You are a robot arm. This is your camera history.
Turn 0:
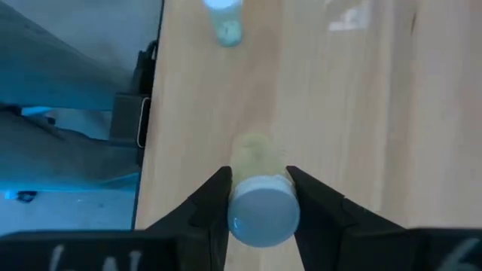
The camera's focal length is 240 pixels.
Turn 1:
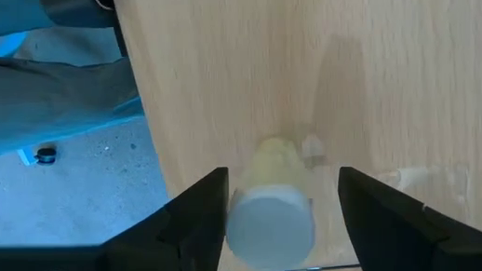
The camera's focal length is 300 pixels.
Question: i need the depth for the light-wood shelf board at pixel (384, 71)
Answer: Approximately 12.5 cm.

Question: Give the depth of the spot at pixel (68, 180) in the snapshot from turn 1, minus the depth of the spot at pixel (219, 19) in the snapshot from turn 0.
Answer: 104.5 cm.

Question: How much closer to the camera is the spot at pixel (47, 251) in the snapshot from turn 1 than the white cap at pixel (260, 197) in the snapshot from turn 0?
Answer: 4.5 cm.

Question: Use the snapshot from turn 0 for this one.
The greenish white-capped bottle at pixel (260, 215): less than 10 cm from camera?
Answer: Yes.

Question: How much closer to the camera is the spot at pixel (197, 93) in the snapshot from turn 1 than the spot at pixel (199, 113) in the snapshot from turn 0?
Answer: 6.2 cm.

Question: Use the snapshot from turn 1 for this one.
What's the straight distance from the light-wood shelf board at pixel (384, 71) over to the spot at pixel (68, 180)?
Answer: Approximately 131.8 cm.

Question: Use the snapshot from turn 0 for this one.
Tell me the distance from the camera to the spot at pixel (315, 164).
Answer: Approximately 19.7 cm.

